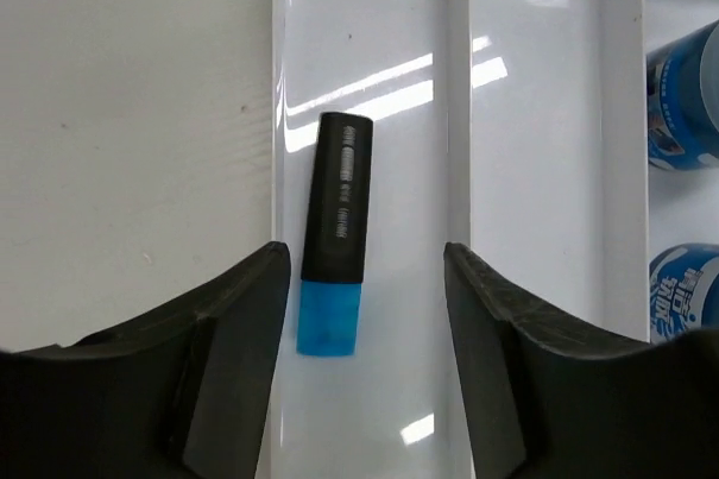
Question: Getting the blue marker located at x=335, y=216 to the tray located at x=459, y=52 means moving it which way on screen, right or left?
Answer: right

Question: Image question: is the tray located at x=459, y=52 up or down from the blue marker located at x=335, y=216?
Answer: up

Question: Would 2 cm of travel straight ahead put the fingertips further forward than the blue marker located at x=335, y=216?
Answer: no

